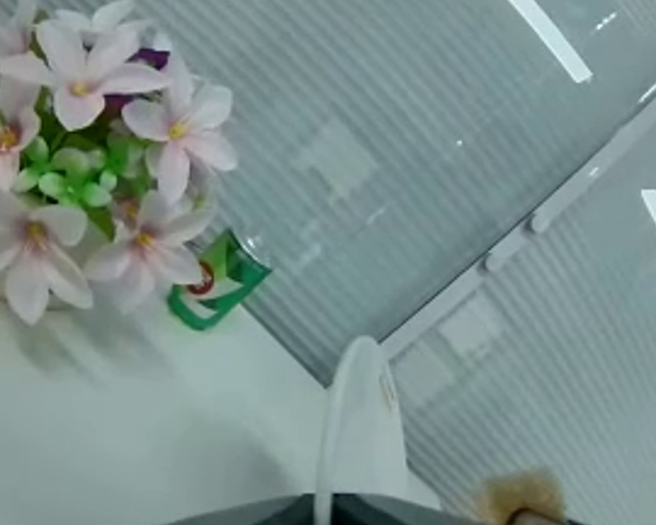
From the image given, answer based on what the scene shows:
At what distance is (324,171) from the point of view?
559 mm

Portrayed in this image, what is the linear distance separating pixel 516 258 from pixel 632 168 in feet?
0.919

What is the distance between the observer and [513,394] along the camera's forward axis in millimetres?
596

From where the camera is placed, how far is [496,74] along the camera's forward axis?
0.530 metres

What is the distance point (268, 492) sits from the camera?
0.265m

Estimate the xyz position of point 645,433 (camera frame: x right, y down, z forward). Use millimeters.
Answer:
(710, 354, 602)

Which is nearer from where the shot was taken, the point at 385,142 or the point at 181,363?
the point at 181,363

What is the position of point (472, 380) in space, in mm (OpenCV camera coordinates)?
(256, 202, 593)

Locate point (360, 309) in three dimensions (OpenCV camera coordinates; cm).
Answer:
(5.3, 7.6, 58.8)

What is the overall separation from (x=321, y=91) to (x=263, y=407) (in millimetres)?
454

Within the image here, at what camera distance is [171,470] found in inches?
8.27

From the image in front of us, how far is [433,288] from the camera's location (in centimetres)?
58.0

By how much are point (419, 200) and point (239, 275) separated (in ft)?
1.082

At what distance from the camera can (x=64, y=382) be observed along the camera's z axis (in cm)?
19.6

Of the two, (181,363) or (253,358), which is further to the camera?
(253,358)

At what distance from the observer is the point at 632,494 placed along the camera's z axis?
62.4cm

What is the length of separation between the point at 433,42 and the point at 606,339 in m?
0.596

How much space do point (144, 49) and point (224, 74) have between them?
41.4 cm

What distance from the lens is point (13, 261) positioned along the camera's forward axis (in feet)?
0.431

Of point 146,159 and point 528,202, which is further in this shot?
point 528,202

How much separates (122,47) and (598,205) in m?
0.679

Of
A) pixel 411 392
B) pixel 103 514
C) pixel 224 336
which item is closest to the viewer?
pixel 103 514

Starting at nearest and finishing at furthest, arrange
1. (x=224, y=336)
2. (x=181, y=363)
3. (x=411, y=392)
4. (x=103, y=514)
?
(x=103, y=514) < (x=181, y=363) < (x=224, y=336) < (x=411, y=392)
